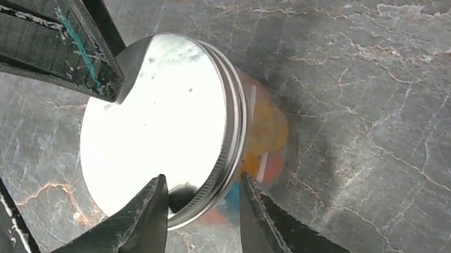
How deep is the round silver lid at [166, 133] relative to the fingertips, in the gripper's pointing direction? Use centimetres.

2

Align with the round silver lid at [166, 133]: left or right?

left

